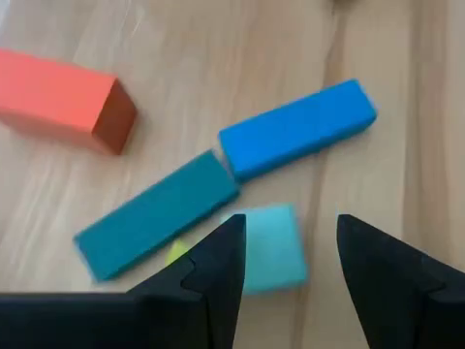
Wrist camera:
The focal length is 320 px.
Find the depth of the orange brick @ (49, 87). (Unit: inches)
approximately 5.4 in
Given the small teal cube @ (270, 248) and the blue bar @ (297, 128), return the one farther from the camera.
the blue bar
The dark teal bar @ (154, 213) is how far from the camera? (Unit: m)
approximately 0.138 m
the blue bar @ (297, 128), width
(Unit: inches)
approximately 1.0 in
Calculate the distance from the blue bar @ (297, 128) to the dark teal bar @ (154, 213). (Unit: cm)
approximately 7.7 cm
